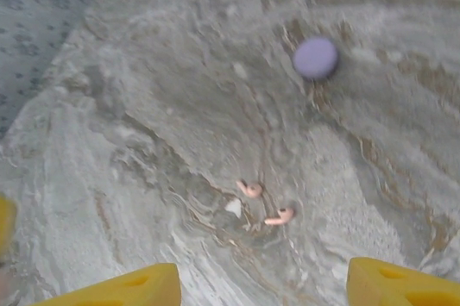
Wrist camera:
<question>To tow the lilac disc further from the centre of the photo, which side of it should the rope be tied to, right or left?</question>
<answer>right</answer>
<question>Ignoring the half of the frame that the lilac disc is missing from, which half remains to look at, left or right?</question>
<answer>right</answer>
